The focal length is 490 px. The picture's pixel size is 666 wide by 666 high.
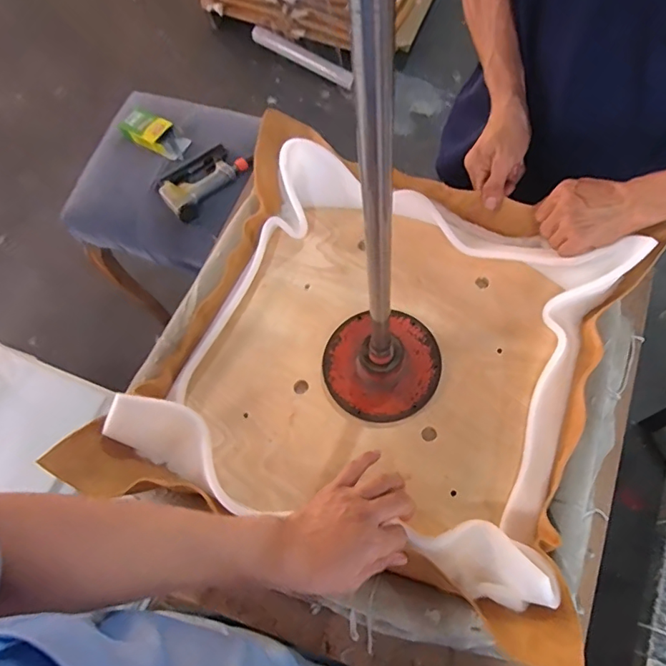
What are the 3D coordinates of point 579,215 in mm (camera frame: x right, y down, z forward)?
(288, -135, 556)

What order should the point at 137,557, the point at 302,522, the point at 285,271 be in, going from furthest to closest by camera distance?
the point at 285,271
the point at 302,522
the point at 137,557

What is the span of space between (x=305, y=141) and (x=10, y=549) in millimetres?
545

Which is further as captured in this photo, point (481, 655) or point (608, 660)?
point (608, 660)

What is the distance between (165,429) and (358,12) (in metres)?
0.481

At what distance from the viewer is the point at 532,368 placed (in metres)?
0.595

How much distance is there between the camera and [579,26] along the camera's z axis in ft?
1.714

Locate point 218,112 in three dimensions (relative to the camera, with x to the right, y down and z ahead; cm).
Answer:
(-28.0, -55.1, 134.2)

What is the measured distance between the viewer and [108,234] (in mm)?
1340

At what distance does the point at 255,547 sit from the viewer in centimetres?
42.8

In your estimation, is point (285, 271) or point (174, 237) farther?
point (174, 237)

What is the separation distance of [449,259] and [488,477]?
293mm

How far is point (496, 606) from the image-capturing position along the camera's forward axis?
0.464 m

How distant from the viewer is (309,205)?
0.729m

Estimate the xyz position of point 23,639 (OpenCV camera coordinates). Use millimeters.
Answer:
(-137, 137, 225)

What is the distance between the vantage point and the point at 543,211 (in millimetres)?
603

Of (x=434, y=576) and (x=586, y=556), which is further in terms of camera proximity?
(x=586, y=556)

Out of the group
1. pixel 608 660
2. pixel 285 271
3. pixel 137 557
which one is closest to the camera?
pixel 137 557

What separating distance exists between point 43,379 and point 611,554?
1679 millimetres

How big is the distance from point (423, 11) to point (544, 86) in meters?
2.140

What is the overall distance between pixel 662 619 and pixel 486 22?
3.085ft

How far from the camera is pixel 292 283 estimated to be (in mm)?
688

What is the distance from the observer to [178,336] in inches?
25.53
